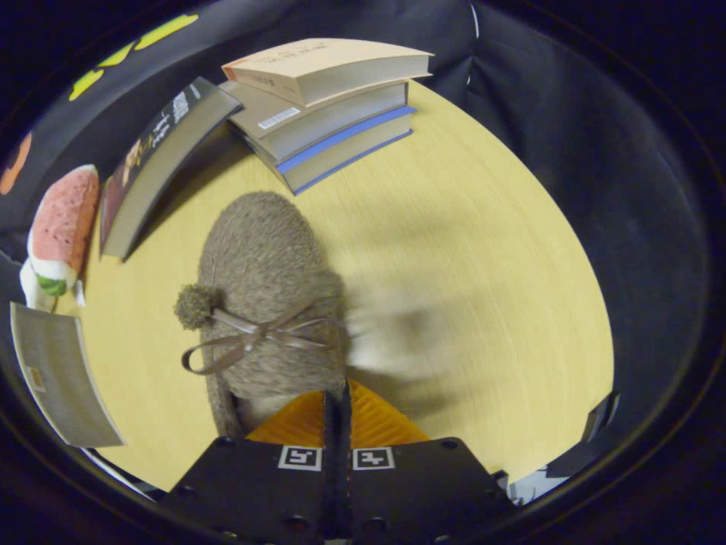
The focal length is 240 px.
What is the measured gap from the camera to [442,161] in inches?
8.74

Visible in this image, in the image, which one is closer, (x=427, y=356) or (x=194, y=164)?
(x=427, y=356)

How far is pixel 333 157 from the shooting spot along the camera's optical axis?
0.669 feet

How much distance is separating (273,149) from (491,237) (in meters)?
0.20

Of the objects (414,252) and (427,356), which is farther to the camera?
(414,252)

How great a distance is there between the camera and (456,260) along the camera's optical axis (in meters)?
0.19

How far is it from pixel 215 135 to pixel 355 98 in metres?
0.27

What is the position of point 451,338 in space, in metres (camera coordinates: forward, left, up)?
(0.171, -0.068, -0.057)

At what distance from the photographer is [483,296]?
0.18 m

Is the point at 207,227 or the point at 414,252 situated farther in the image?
the point at 207,227

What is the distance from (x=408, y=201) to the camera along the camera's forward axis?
8.19 inches

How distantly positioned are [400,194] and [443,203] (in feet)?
0.13

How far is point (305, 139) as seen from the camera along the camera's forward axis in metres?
0.18

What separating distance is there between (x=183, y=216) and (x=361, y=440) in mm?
301

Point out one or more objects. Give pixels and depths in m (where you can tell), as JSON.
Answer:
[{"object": "pale wooden bench", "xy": [461, 250], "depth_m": 0.192}, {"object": "furry brown shoe", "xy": [268, 288]}]

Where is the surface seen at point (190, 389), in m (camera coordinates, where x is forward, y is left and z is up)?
(0.164, 0.166, -0.131)

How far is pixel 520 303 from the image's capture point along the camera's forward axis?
0.17 metres

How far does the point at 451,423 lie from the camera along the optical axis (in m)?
0.15
